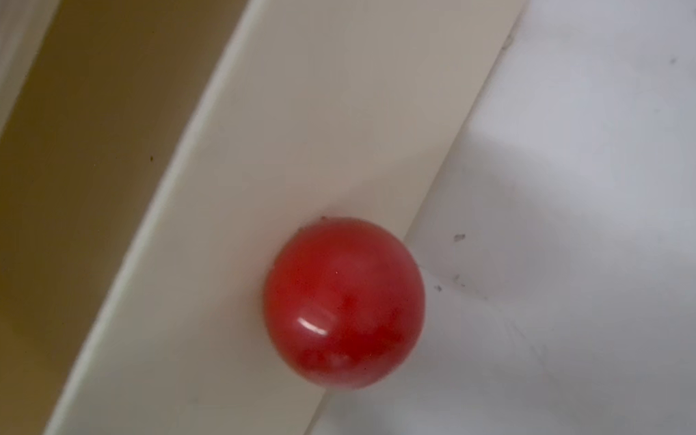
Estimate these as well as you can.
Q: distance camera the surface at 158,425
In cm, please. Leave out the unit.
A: 8.2
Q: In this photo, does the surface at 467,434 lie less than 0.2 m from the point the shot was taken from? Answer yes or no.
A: yes
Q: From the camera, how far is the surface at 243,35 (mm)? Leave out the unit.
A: 66
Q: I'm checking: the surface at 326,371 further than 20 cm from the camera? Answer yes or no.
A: no
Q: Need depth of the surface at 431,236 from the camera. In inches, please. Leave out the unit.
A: 4.9
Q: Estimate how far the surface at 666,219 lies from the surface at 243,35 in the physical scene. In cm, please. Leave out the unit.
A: 9.6
